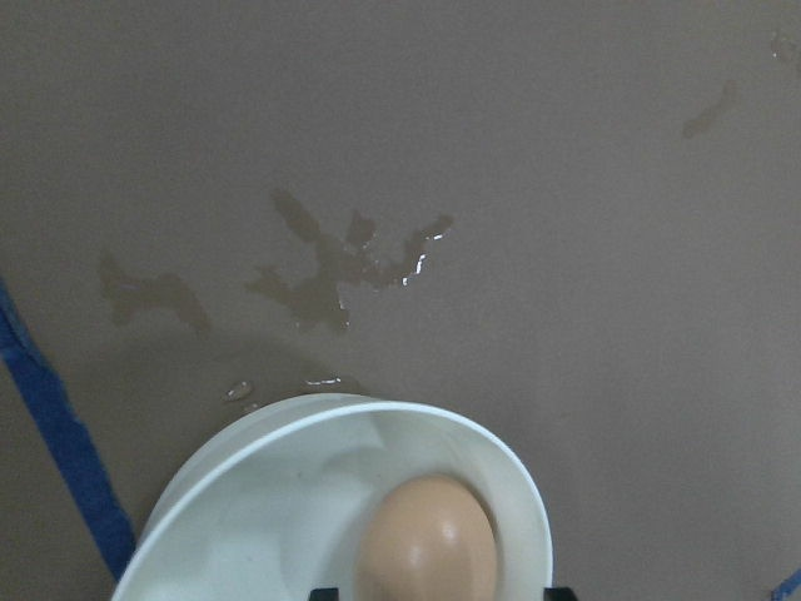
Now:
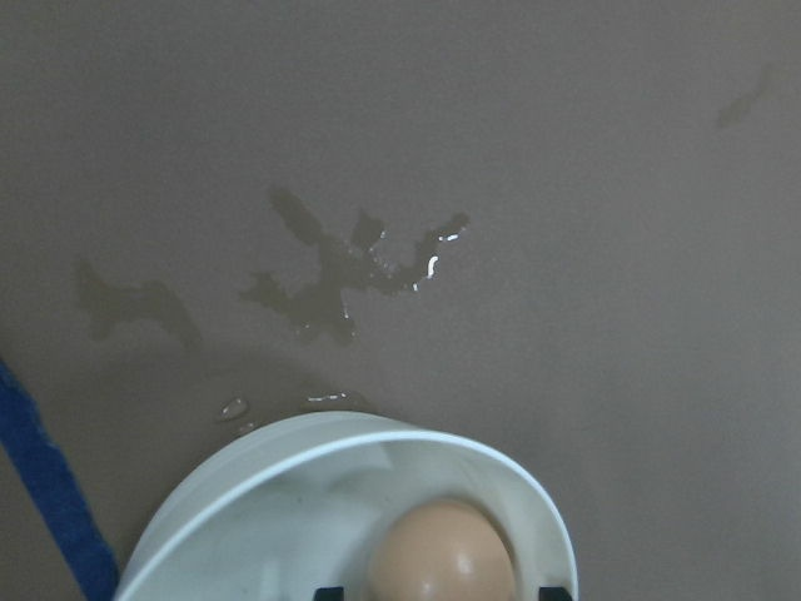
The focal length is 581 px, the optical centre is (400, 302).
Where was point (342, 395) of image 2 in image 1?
[338, 379]
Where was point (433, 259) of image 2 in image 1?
[421, 257]
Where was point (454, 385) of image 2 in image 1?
[441, 372]
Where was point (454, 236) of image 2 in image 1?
[440, 235]
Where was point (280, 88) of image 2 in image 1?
[283, 102]
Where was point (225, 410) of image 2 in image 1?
[232, 391]
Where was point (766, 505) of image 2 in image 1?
[740, 493]
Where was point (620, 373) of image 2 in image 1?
[596, 364]
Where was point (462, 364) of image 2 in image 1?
[448, 354]
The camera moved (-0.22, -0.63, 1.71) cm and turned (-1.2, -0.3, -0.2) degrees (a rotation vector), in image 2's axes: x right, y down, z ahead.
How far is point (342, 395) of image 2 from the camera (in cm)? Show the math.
Same point in image 1: (338, 379)
Lens distortion: small
Corrected for the turn = (338, 379) rotated by (1.2, 0.3, 0.2) degrees = (341, 366)
Shift in y = 366 - 395 = -29 px
Pixels from centre = 366 - 302 = 64 px
Depth = (focal length * move down - pixels from centre * move ahead) / shift = (581 * (-0.63) - 64 * 1.71) / (-29) = (-366.03 - 109.44) / (-29) = -475.47 / (-29) = 16.4 cm
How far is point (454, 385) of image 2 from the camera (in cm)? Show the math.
Same point in image 1: (441, 372)
Lens distortion: small
Corrected for the turn = (441, 372) rotated by (1.2, 0.3, 0.2) degrees = (444, 360)
Shift in y = 360 - 385 = -25 px
Pixels from centre = 360 - 302 = 58 px
Depth = (focal length * move down - pixels from centre * move ahead) / shift = (581 * (-0.63) - 58 * 1.71) / (-25) = (-366.03 - 99.18) / (-25) = -465.21 / (-25) = 18.6 cm
